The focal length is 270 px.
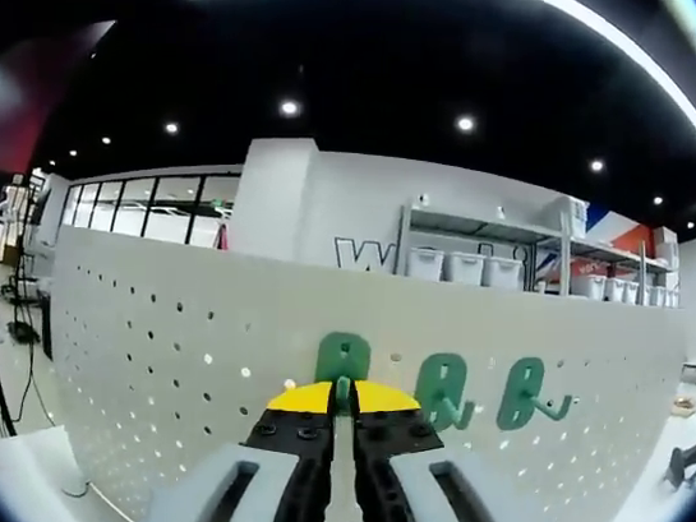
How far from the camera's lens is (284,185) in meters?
2.499

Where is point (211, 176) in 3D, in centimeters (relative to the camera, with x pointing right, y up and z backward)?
(-195.6, 120.5, -338.5)

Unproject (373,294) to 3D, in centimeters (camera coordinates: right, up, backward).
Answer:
(1.2, -1.6, -12.9)

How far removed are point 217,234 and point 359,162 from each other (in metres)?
1.617

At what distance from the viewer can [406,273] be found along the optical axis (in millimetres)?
1992

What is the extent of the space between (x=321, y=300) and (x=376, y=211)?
8.458 feet

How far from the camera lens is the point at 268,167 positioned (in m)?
2.543

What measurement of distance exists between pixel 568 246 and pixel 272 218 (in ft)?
9.041

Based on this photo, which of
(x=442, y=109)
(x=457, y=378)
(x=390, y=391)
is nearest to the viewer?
(x=390, y=391)

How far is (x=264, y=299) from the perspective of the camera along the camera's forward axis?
134mm

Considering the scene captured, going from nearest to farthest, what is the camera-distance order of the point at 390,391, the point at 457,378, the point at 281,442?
the point at 281,442, the point at 390,391, the point at 457,378

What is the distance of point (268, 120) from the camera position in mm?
2733

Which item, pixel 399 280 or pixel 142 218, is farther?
pixel 142 218

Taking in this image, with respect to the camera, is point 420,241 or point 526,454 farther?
point 420,241

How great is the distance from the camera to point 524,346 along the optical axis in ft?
0.385

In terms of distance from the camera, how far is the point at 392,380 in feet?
0.404

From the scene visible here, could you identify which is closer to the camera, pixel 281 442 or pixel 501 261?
pixel 281 442

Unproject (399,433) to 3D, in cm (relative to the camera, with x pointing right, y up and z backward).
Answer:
(1.5, -5.1, -6.7)

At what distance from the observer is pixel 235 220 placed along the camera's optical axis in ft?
8.171

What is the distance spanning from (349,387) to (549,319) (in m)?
0.115

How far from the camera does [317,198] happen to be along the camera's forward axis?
8.908 ft

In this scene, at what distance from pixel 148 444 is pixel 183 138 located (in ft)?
13.571

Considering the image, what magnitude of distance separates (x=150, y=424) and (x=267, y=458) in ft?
0.554
